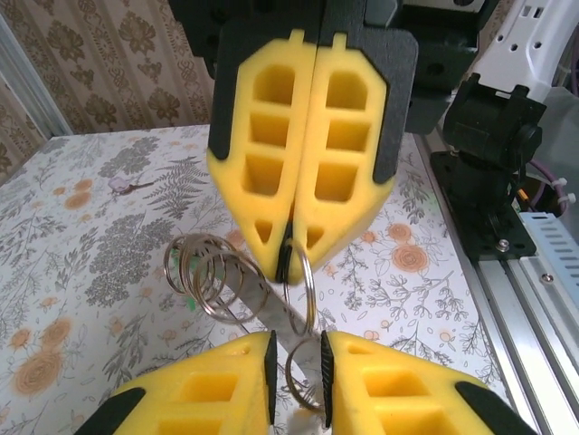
Which has the larger distance to the camera, the spot at column 449, row 227 or the spot at column 59, row 181?
spot at column 59, row 181
The spot at column 250, row 109 nearer to the lens than the spot at column 39, row 304? Answer yes or no.
yes
70cm — is the spot at column 409, row 237 closer than that to the camera? Answer yes or no.
yes
Between the spot at column 59, row 181 and the spot at column 342, row 387, what's the distance in cm? Just the number.
67
Give the depth of the spot at column 45, row 118 relative to the camera. I need it in cm. Just the number.
73
